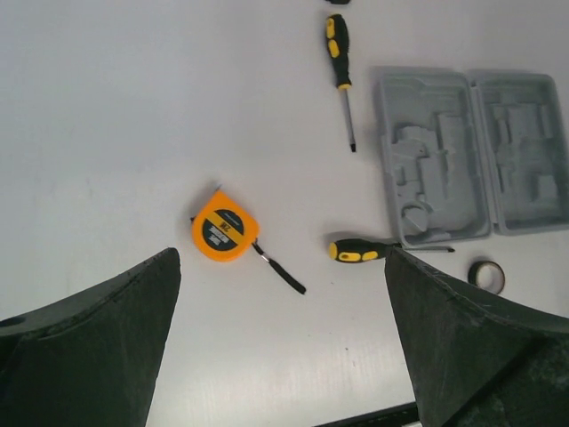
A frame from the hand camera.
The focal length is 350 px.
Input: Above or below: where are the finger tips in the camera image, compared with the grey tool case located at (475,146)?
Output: Below
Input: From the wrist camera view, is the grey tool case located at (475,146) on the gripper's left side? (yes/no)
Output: No
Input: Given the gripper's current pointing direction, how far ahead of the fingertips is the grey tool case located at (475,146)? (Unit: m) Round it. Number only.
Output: 0.24
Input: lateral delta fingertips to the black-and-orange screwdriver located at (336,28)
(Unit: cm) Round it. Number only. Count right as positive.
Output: +6
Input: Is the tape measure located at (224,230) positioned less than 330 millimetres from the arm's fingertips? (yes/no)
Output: Yes
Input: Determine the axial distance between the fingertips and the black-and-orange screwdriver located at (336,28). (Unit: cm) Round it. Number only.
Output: 32
